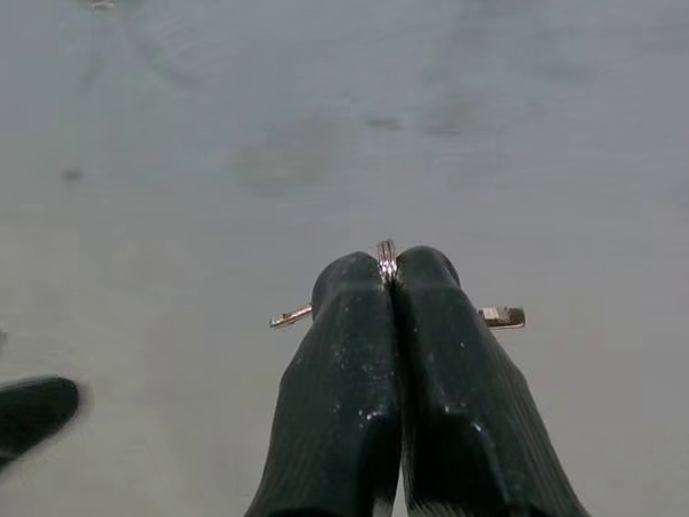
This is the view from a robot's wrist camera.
<question>depth from camera for pixel (638,19)</question>
<answer>227 mm.</answer>
<question>Compute the depth of the keys located at (387,260) in camera coordinates.</question>
<answer>97 mm.</answer>
<question>Tell me how far into the scene pixel (598,86) sits, measured from the camera.</question>
<answer>244 mm.</answer>
<question>Estimate how far from the lens pixel (289,174) is.</question>
<answer>322 mm.</answer>
